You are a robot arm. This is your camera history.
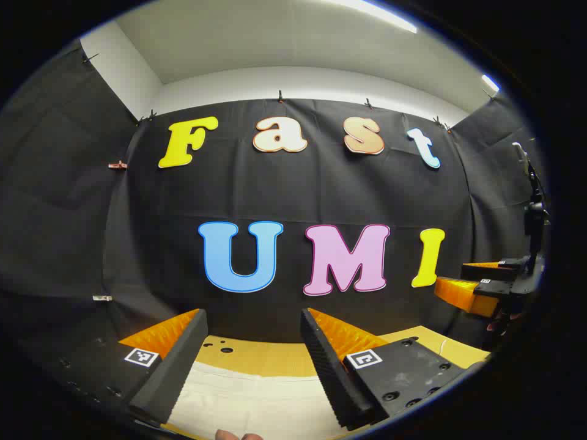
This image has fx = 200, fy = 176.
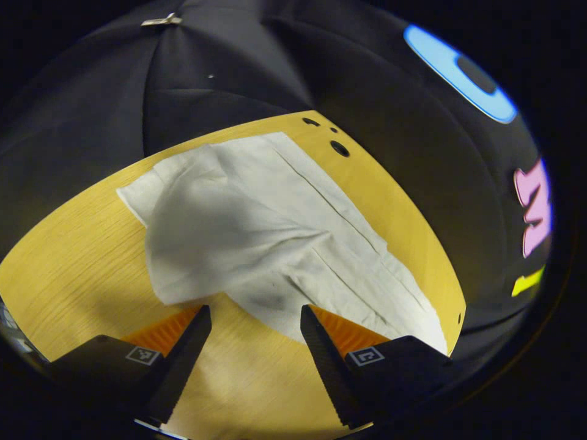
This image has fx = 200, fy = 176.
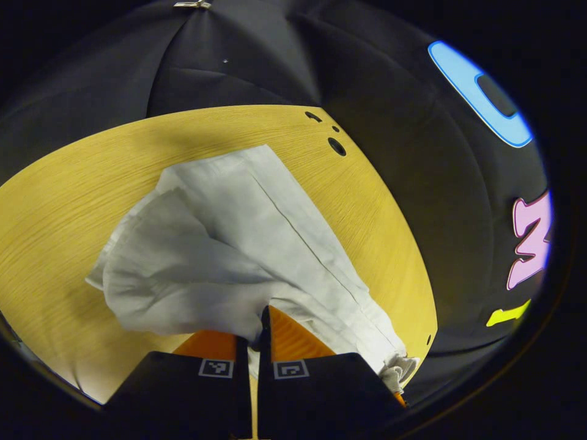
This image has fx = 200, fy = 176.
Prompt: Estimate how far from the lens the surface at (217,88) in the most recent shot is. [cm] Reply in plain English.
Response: Its depth is about 34.4 cm.

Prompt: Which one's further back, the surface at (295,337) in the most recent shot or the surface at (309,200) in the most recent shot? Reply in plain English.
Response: The surface at (309,200) in the most recent shot lies farther out.

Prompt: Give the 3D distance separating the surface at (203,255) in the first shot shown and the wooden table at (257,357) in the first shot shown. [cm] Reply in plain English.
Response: ~54.9 cm

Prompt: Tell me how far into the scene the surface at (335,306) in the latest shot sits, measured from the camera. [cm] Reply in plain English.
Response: I'd estimate 21.6 cm.

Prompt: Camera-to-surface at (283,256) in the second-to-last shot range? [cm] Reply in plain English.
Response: Close to 18.2 cm.

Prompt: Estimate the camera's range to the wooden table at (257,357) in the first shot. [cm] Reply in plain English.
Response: Around 60.3 cm.

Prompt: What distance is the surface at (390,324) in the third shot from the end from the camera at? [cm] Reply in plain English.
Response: Looks like 76.5 cm.

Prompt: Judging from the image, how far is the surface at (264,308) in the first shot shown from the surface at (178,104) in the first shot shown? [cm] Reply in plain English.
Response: ~151.0 cm

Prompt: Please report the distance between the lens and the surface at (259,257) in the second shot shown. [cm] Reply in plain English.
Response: It's about 17.0 cm away.

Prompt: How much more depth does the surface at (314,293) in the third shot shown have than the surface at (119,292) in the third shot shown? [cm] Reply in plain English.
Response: Around 11.2 cm, I think.

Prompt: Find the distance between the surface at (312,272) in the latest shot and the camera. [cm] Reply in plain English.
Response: About 21.5 cm from the camera.

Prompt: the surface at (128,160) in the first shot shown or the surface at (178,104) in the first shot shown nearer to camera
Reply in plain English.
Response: That would be the surface at (128,160) in the first shot shown.

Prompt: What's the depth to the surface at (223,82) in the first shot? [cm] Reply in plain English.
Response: Its depth is about 101.7 cm.

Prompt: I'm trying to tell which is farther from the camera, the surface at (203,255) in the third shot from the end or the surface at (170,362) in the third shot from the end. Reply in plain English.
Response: The surface at (203,255) in the third shot from the end.

